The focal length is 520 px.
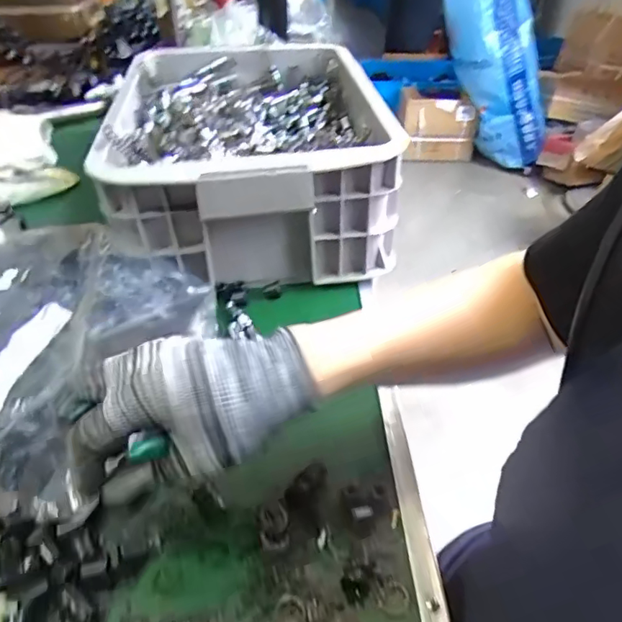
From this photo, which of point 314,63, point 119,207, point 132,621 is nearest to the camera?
point 132,621

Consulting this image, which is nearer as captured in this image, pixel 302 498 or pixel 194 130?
pixel 302 498

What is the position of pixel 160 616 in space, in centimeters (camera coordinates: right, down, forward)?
(-8.9, 18.1, 30.8)

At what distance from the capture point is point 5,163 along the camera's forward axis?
1.986 ft

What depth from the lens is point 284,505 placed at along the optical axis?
359mm

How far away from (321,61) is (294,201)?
32.8 cm

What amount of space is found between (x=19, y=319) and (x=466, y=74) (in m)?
1.813

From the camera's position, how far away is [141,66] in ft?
1.927

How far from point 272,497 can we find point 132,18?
0.726m

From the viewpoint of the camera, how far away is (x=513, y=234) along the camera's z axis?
1935 mm

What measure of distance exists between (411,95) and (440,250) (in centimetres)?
58.9

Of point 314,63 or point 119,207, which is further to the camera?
point 314,63

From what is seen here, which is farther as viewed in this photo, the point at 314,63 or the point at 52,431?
the point at 314,63

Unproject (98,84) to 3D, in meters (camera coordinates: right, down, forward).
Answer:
(-0.318, -0.338, 0.776)

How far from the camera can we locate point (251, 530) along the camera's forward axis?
1.149 feet

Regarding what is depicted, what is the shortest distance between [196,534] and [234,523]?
0.083ft

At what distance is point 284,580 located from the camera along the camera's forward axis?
1.074ft

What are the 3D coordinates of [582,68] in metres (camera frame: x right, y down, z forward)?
(0.908, -0.811, 1.741)

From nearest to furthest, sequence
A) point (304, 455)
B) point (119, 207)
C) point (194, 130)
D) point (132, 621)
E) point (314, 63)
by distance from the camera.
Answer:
point (132, 621) → point (304, 455) → point (119, 207) → point (194, 130) → point (314, 63)

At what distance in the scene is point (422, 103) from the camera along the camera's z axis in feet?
6.289

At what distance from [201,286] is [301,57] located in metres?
0.376

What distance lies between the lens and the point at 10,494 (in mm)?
350

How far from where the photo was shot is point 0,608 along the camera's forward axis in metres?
0.300
